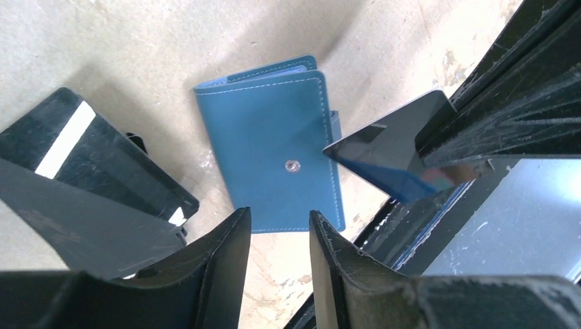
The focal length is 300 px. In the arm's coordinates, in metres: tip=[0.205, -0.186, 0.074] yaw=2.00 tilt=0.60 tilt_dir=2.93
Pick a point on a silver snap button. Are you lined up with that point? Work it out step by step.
Silver snap button: at (291, 164)
Spot straight below the gripper: (257, 184)
Offset right in the image: about 0.018 m
Offset up in the image: about 0.015 m
Image right, in the arm's axes = (cos(yaw), sin(yaw)) = (cos(2.00), sin(2.00)) = (-0.416, 0.909)
Image up, in the arm's axes = (-sin(yaw), cos(yaw)) = (-0.909, -0.416)
Move = offset right * image right + offset up * image up = 0.018 * (-0.416, 0.909) + 0.015 * (-0.909, -0.416) = (-0.021, 0.010) m
New position = tip + move = (0.205, -0.186) + (-0.021, 0.010) = (0.184, -0.176) m
Distance to move = sqrt((-0.021)^2 + 0.010^2) = 0.023 m
Lined up (within 0.02 m)? 0.023 >= 0.02, so no
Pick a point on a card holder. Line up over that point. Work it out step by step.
Card holder: at (271, 123)
Spot straight below the gripper: (257, 184)
Offset right in the image: about 0.007 m
Offset up in the image: about 0.041 m
Image right, in the arm's axes = (cos(yaw), sin(yaw)) = (cos(2.00), sin(2.00)) = (-0.416, 0.909)
Image up, in the arm's axes = (-sin(yaw), cos(yaw)) = (-0.909, -0.416)
Move = offset right * image right + offset up * image up = 0.007 * (-0.416, 0.909) + 0.041 * (-0.909, -0.416) = (-0.040, -0.011) m
New position = tip + move = (0.205, -0.186) + (-0.040, -0.011) = (0.165, -0.197) m
Distance to move = sqrt((-0.040)^2 + (-0.011)^2) = 0.041 m
Lined up before moving (within 0.02 m)? 0.041 >= 0.02, so no
